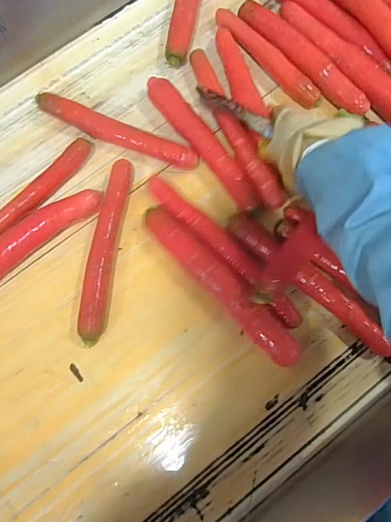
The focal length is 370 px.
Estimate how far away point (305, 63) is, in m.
0.51
